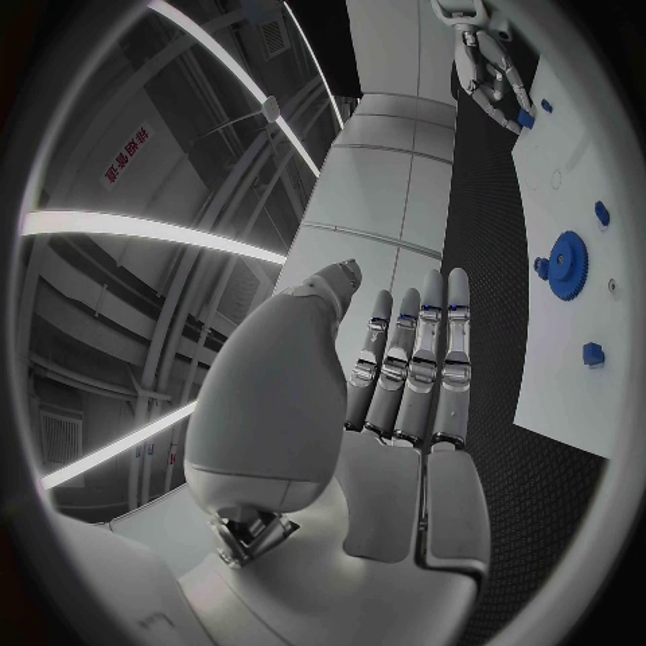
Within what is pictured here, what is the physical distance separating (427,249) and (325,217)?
860 mm

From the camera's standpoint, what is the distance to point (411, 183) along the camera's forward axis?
4.213ft

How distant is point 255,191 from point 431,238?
97.18 inches

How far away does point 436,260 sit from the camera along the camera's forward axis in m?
1.119

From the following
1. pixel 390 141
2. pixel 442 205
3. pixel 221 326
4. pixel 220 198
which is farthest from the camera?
pixel 221 326

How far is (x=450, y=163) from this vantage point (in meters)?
1.188

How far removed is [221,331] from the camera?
2.578 metres

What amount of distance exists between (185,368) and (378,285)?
256.2 centimetres

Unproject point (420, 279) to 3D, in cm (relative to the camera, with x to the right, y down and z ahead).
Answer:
(63.4, -25.1, 112.3)

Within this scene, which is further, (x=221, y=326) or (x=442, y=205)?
(x=221, y=326)

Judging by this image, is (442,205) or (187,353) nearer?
(442,205)

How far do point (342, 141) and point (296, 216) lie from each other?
1872mm

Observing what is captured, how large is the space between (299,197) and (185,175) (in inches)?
83.50

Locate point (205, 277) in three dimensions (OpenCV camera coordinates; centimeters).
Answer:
(-166.0, -53.0, 217.7)

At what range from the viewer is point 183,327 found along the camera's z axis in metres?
2.011

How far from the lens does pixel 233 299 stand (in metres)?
2.607

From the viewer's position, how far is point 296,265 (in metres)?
1.442

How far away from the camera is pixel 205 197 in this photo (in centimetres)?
194.4

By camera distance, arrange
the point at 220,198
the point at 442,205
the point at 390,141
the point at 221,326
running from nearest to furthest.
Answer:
the point at 442,205
the point at 390,141
the point at 220,198
the point at 221,326

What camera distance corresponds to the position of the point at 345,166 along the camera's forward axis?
153.9 cm

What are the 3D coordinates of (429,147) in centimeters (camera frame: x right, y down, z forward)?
(100.4, -138.2, 128.8)

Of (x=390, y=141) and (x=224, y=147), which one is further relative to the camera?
(x=224, y=147)

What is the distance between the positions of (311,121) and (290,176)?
0.882m
